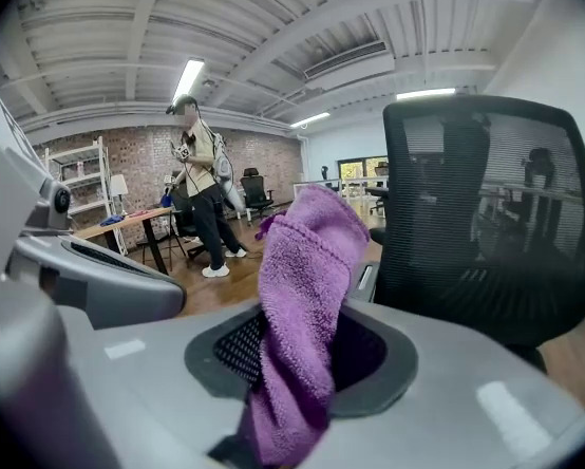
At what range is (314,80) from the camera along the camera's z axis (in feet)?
6.79

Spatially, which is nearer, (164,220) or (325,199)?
(325,199)

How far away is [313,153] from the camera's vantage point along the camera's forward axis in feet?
16.78

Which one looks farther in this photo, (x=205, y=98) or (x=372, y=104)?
(x=372, y=104)

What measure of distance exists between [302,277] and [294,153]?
5.89 metres

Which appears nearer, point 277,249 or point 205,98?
point 277,249

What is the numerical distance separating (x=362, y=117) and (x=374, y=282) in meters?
4.82

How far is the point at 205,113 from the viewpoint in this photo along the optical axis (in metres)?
2.60

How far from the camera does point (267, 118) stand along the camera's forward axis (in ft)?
11.85

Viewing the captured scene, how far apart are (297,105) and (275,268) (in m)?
4.24

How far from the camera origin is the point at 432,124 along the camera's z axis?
195mm

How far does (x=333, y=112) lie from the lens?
12.597 ft

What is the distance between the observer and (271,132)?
426.3cm

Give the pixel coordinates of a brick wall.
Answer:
(146, 169)

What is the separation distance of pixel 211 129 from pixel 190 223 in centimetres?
281.9

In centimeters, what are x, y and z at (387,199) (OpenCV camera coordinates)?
(46.3, -16.8, 69.4)

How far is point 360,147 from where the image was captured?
4.10 m

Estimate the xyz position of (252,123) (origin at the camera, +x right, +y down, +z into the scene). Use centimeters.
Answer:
(-107.7, -289.7, 356.7)
